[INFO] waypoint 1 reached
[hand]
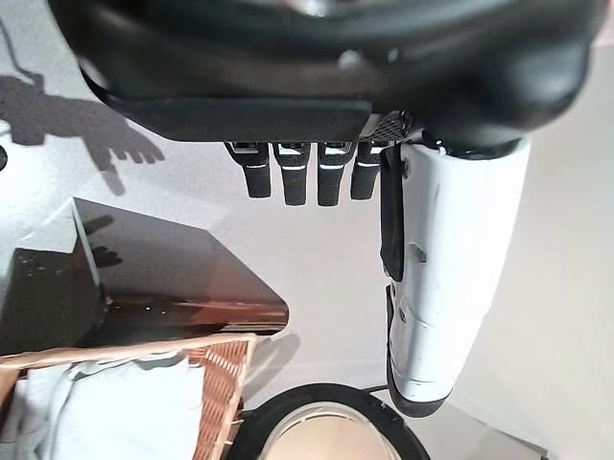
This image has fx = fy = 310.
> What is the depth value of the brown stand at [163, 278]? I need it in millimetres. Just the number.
399
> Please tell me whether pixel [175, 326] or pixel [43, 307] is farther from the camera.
pixel [43, 307]
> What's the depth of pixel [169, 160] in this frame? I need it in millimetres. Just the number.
671
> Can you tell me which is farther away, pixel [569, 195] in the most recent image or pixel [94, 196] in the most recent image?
pixel [569, 195] in the most recent image
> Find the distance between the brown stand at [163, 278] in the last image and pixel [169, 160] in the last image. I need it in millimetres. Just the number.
365
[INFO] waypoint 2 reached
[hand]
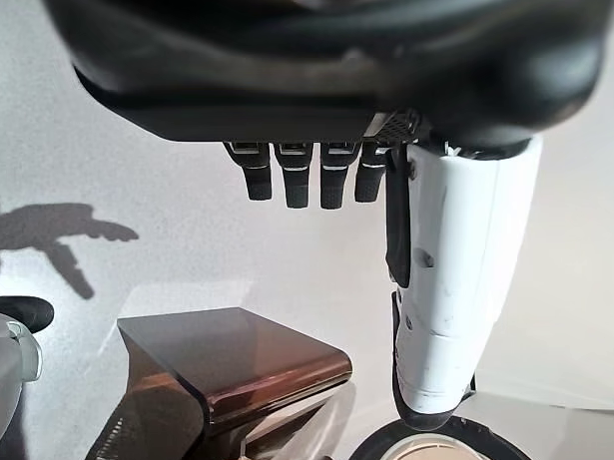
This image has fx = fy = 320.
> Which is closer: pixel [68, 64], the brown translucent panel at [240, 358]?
brown translucent panel at [240, 358]
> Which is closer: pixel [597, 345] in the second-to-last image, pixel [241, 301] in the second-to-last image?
pixel [241, 301] in the second-to-last image
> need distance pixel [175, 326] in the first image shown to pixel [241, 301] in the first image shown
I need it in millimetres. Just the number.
99
